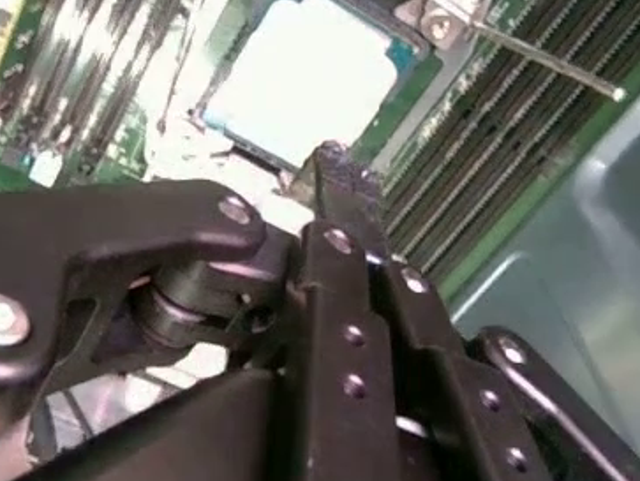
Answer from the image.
What depth would a depth sensor at the camera report for the spot at [411, 330]? Answer: Approximately 11.2 centimeters
Relative to the camera, is the spot at [513, 231] farther off than the spot at [182, 256]? True or false? Answer: True
Estimate the camera's range to the spot at [358, 43]. Answer: Approximately 20.4 centimeters
Quick sanity check: the spot at [171, 157] more than 42 centimeters out from the camera? True or false? Answer: False
Estimate, in the real 3D scene, the distance from the spot at [513, 231] to the spot at [482, 6]. Answer: Approximately 7.9 centimeters
Compute the depth of the spot at [568, 353] in camera coordinates. Answer: Approximately 20.2 centimeters
How far is the spot at [482, 6] from me, looking through this camera? Answer: Approximately 20.6 centimeters
Find the distance between the spot at [411, 330] and the spot at [171, 157]. Answer: Approximately 13.7 centimeters
